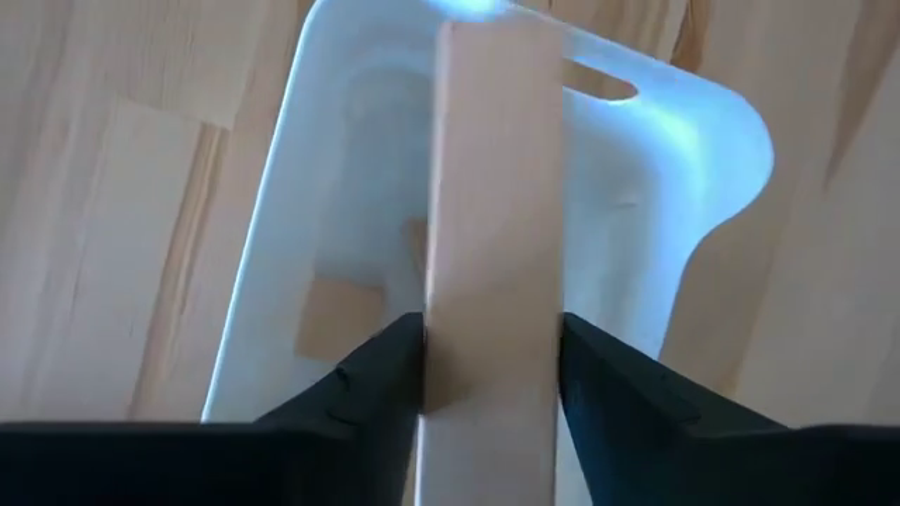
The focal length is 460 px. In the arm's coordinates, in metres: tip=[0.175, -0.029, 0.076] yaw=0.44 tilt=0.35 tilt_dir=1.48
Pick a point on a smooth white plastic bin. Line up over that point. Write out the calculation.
Smooth white plastic bin: pixel (670, 156)
Where the gripper would land: (495, 336)
Gap right in the image: about 0.082 m
Gap up in the image: about 0.053 m
Image right, in the arm's axes = (cos(yaw), sin(yaw)) = (cos(0.44), sin(0.44)) = (0.905, 0.426)
Image up, in the arm's axes = (-sin(yaw), cos(yaw)) = (-0.426, 0.905)
Move = gap right * image right + gap up * image up = 0.082 * (0.905, 0.426) + 0.053 * (-0.426, 0.905) = (0.052, 0.083) m
New position = tip + move = (0.175, -0.029) + (0.052, 0.083) = (0.227, 0.054) m
Length of the move = sqrt(0.052^2 + 0.083^2) = 0.098 m
Already lined up (within 0.02 m)? 0.098 >= 0.02, so no
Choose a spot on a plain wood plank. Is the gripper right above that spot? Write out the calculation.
Plain wood plank: pixel (495, 236)
Where the gripper would land: (495, 336)
Gap right in the image: about -0.003 m
Gap up in the image: about 0.024 m
Image right, in the arm's axes = (cos(yaw), sin(yaw)) = (cos(0.44), sin(0.44)) = (0.905, 0.426)
Image up, in the arm's axes = (-sin(yaw), cos(yaw)) = (-0.426, 0.905)
Move = gap right * image right + gap up * image up = -0.003 * (0.905, 0.426) + 0.024 * (-0.426, 0.905) = (-0.013, 0.020) m
New position = tip + move = (0.175, -0.029) + (-0.013, 0.020) = (0.162, -0.009) m
Length of the move = sqrt((-0.013)^2 + 0.020^2) = 0.024 m
Lined up (within 0.02 m)? 0.024 >= 0.02, so no
